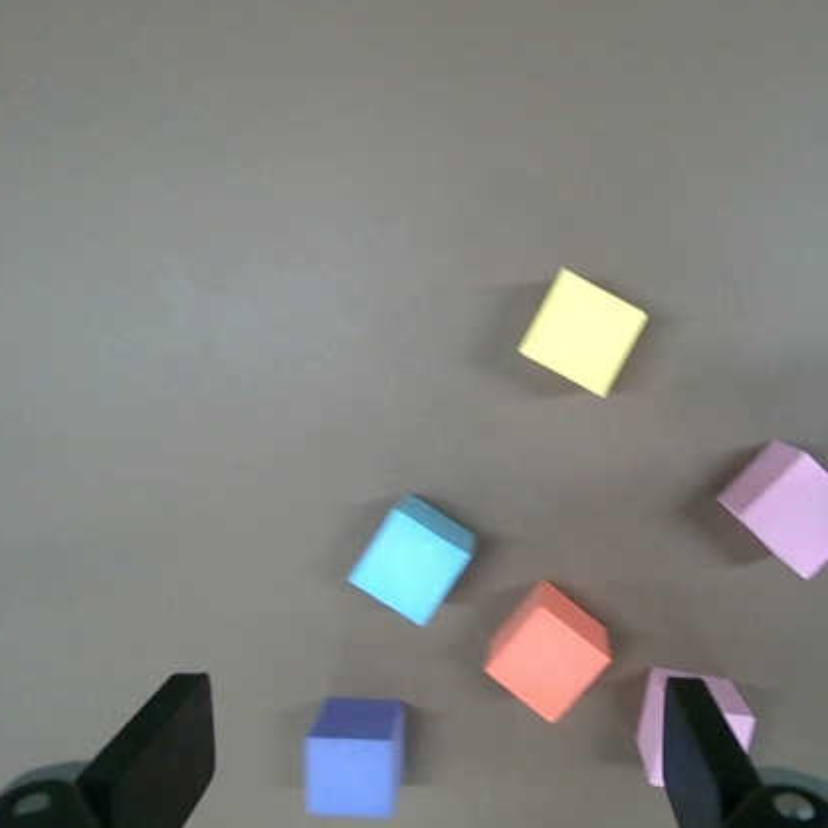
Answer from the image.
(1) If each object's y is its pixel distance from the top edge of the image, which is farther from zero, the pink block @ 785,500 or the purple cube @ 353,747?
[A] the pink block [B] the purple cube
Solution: B
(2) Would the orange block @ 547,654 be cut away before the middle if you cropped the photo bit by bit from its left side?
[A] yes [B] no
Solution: B
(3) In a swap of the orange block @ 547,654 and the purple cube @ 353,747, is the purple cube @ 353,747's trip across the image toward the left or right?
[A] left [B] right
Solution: B
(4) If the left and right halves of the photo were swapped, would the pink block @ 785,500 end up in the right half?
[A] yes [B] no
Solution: B
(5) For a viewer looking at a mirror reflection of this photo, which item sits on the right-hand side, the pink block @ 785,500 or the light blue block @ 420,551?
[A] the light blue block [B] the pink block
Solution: A
